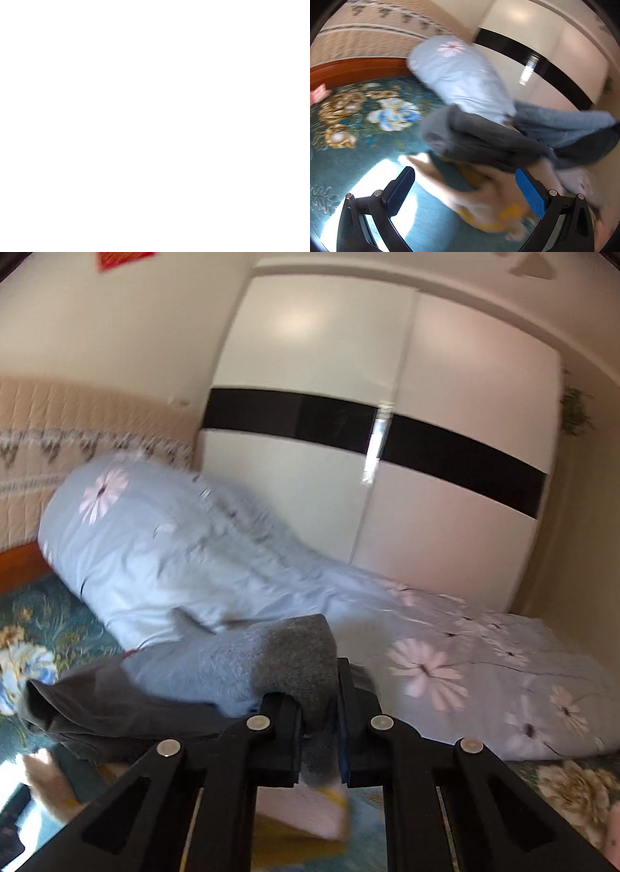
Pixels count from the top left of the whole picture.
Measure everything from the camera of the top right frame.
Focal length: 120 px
which is nearer, the teal floral blanket at (374, 161) or the spot at pixel (375, 139) The teal floral blanket at (374, 161)
The spot at pixel (519, 44) is how far from the camera? 1148 millimeters
Length of the straight line joining the spot at pixel (541, 55) and the teal floral blanket at (374, 161)? 1847 millimeters
